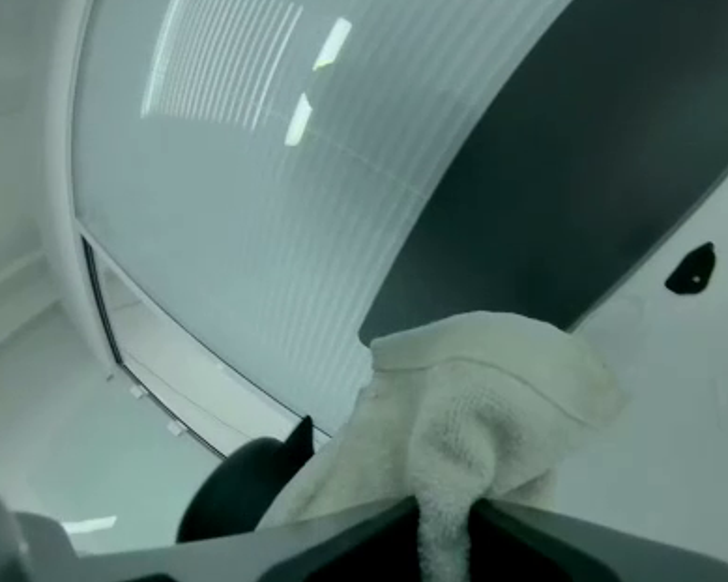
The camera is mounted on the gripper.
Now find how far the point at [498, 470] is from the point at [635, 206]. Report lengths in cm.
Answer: about 31.4cm
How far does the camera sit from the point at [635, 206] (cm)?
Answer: about 21.5cm
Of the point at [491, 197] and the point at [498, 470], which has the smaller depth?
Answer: the point at [498, 470]
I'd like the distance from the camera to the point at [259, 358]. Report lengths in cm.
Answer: about 69.3cm
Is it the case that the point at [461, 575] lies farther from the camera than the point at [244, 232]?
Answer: no
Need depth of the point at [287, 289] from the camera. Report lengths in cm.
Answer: about 56.6cm
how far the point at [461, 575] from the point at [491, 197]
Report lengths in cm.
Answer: about 32.8cm
